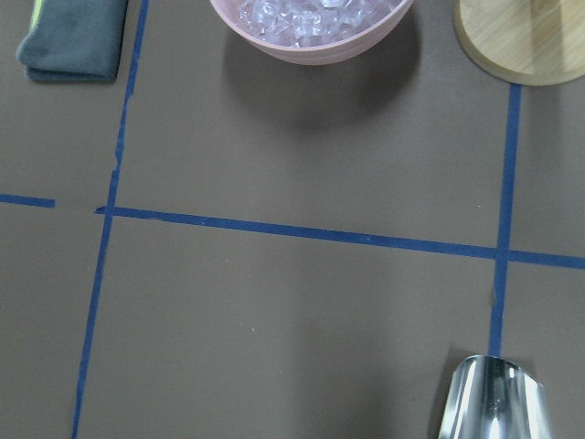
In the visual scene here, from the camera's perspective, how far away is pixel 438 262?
0.390 metres

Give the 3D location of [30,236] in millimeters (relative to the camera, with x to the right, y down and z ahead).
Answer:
(-303, 21, 486)

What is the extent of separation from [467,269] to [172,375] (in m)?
0.307

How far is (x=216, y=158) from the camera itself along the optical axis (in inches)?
17.64

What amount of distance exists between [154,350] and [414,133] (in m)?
0.341

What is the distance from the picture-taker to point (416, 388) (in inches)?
15.01

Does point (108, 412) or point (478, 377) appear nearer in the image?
point (478, 377)

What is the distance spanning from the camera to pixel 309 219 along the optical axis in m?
0.420

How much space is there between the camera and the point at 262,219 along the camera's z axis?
430 millimetres

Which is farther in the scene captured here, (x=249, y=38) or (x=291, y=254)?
(x=291, y=254)

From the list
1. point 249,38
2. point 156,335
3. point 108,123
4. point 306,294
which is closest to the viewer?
point 249,38

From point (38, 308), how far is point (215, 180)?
249mm

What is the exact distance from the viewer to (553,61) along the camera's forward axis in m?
0.378

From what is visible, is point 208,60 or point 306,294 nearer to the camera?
point 306,294

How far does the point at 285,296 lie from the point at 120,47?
0.343 m

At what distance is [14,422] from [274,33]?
1.629ft

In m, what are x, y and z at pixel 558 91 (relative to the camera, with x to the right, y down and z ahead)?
(0.243, -0.115, 0.385)

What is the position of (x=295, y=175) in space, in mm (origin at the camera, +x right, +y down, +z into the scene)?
(2, -44, 428)

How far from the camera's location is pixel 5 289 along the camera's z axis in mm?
485

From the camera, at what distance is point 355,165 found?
41.6cm

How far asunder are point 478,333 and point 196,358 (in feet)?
0.888

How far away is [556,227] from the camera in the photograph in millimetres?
372

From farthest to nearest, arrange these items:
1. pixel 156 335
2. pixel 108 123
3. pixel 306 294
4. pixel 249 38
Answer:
pixel 108 123, pixel 156 335, pixel 306 294, pixel 249 38
